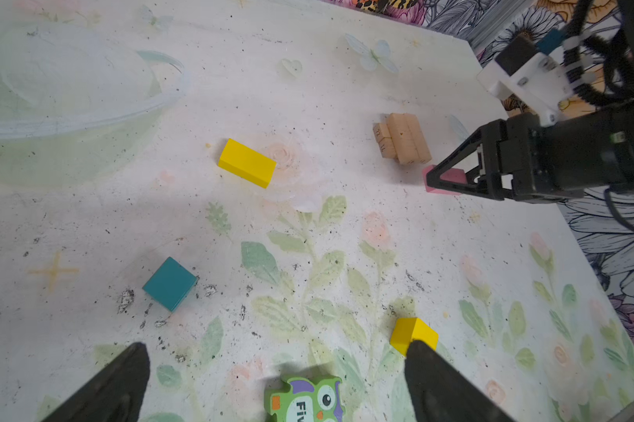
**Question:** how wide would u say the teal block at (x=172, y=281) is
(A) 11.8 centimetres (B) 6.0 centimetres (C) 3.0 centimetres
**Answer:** (C) 3.0 centimetres

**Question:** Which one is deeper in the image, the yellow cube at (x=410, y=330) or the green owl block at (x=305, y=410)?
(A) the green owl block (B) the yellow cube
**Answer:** (B) the yellow cube

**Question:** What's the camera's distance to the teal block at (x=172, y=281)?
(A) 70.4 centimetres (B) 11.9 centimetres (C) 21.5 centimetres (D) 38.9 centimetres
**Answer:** (C) 21.5 centimetres

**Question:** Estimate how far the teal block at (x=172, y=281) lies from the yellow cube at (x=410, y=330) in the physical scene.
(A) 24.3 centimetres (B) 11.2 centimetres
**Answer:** (A) 24.3 centimetres

